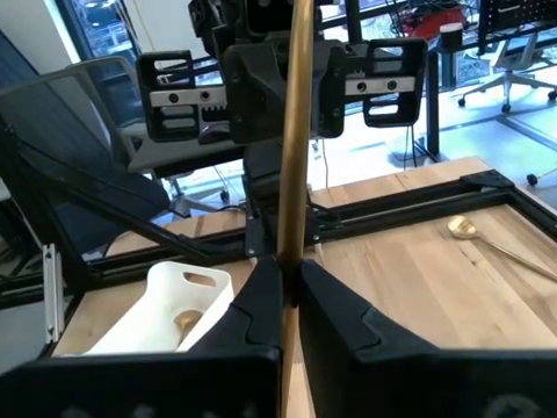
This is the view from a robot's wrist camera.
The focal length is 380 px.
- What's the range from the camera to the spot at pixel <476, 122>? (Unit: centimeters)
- 294.8 cm
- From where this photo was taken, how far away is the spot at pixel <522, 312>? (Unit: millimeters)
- 437 mm
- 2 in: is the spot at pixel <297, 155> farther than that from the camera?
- yep
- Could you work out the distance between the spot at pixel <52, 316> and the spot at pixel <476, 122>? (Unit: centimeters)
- 313.8 cm
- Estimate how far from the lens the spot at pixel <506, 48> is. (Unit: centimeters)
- 289.3 cm
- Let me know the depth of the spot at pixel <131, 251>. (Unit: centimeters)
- 70.1 cm
